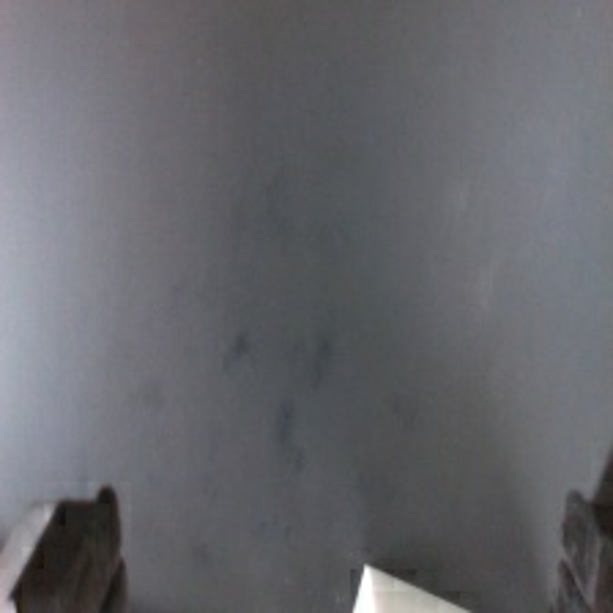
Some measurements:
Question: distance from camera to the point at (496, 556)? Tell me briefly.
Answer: That's 228 millimeters.

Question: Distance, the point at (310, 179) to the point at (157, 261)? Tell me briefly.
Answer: Roughly 69 millimeters in a straight line.

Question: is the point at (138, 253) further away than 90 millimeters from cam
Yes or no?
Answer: yes

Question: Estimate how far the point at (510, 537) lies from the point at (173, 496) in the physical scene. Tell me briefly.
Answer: Roughly 172 millimeters in a straight line.

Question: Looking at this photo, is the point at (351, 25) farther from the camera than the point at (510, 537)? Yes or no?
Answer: no

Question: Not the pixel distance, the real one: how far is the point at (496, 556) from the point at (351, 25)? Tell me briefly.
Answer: Around 168 millimeters, point to point.

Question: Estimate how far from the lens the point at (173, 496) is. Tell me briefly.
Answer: About 211 millimeters.

